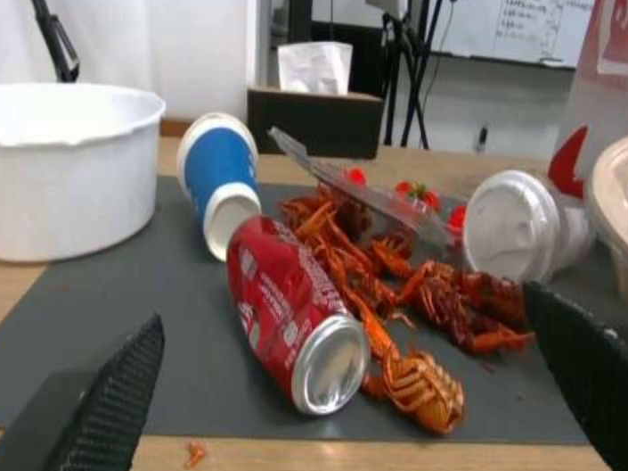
Question: I'm about to grab the can at (303, 334). How wide is it? (Unit: inches)
Answer: Close to 2.7in.

Question: How long is it, the can at (303, 334)? (Unit: inches)
Answer: around 5.4in

Question: what depth is the can at (303, 334) at
(Unit: inches)
Answer: Roughly 10.1in.

